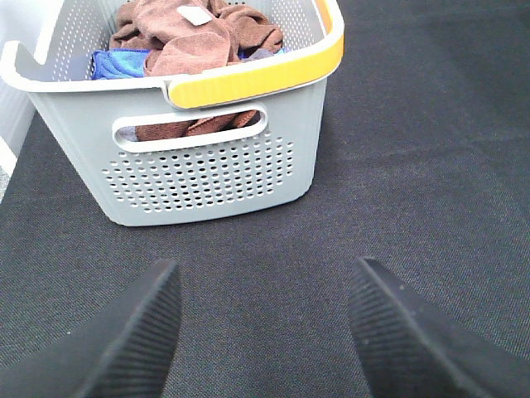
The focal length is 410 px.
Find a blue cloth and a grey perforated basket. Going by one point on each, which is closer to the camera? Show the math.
Blue cloth: at (117, 62), depth: about 48.9 cm
Grey perforated basket: at (208, 177), depth: about 37.4 cm
Compare the depths: 37.4 < 48.9
Closer to the camera: grey perforated basket
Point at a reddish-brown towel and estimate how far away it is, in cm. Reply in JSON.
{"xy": [195, 35], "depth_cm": 47.6}
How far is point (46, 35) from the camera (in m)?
0.398
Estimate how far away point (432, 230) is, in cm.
41.5
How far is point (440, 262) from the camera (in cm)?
39.2
